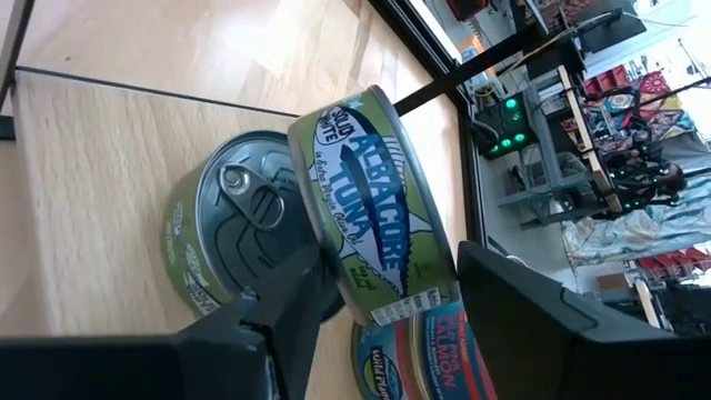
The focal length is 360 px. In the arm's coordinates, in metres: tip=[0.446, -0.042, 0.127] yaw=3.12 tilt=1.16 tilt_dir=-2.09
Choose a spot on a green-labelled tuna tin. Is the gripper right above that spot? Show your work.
Green-labelled tuna tin: pixel (373, 216)
Spot straight below the gripper: (389, 260)
Error right in the picture: about -0.016 m
Error up in the picture: about 0.006 m
Picture right, in the arm's axes = (cos(yaw), sin(yaw)) = (cos(3.12), sin(3.12)) = (-1.000, 0.022)
Picture up, in the arm's axes = (-sin(yaw), cos(yaw)) = (-0.022, -1.000)
Move = error right * picture right + error up * picture up = -0.016 * (-1.000, 0.022) + 0.006 * (-0.022, -1.000) = (0.016, -0.006) m
Goal = tip + move = (0.446, -0.042) + (0.016, -0.006) = (0.462, -0.048) m
Distance to move = sqrt(0.016^2 + (-0.006)^2) = 0.017 m
Lined up (within 0.02 m)? 0.017 < 0.02, so yes
